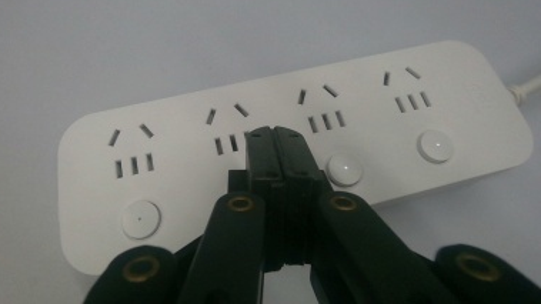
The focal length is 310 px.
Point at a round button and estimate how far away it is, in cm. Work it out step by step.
Position in the image: (140, 214)
Edges: (136, 237), (145, 201)
Size in the image = √((145 - 136)² + (237 - 201)²) = 37 px
Actual size ≈ 1.3 cm
Depth = focal length · actual size / size in the image = 310 · 1.3 / 37 = 10.9 cm
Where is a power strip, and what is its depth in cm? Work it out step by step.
Position in the image: (406, 116)
Edges: (59, 202), (506, 91)
Size in the image = √((506 - 59)² + (202 - 91)²) = 461 px
Actual size ≈ 20.0 cm
Depth = focal length · actual size / size in the image = 310 · 20.0 / 461 = 13.4 cm
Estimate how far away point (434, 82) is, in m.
0.142
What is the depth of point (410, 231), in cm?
14.9
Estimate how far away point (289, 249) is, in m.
0.078
